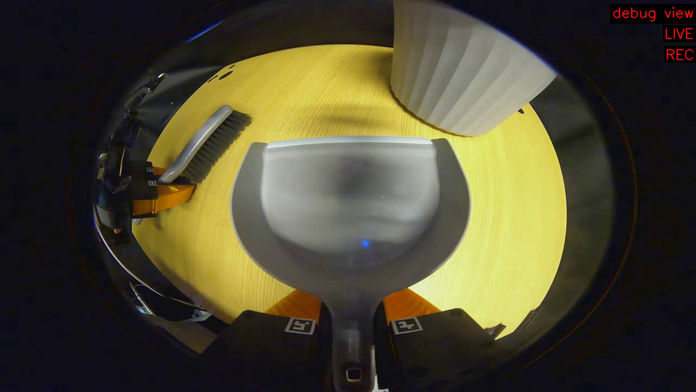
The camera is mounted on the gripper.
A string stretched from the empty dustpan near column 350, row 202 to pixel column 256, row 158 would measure 11.1 cm.
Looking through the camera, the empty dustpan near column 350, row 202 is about 16.2 cm away.
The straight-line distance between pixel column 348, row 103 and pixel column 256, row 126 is 13.8 cm.
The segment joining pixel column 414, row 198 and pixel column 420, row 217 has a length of 2.1 cm.
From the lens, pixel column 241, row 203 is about 13.1 cm away.
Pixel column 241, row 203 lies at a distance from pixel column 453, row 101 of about 24.3 cm.
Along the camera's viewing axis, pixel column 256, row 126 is 20.7 cm out.
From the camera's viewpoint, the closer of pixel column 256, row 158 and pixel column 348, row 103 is pixel column 256, row 158.
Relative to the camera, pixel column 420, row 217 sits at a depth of 15.4 cm.
